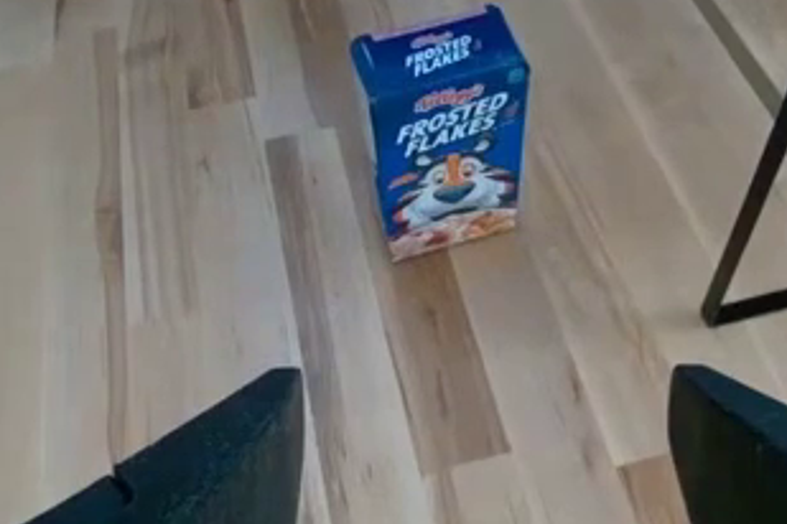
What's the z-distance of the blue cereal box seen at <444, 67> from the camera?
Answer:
~36.0cm
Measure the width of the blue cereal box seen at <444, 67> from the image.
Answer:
~7.2cm
